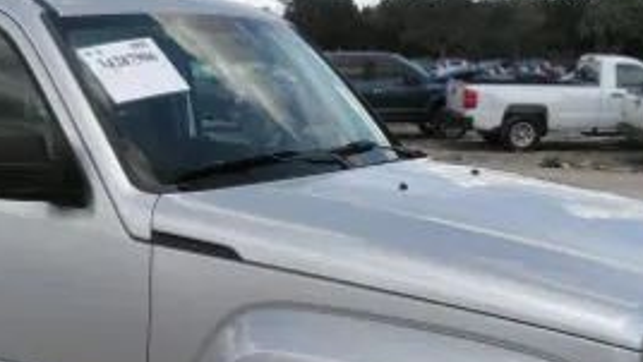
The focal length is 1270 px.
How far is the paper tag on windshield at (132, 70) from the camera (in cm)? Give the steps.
Endpoints: (76, 49), (189, 89)
True size ≈ 33.9 cm
Size in pixels = √((189 - 76)² + (89 - 49)²) = 120 px
Distance from the camera = focal length × true size / size in pixels = 1270 × 33.9 / 120 = 358.8 cm
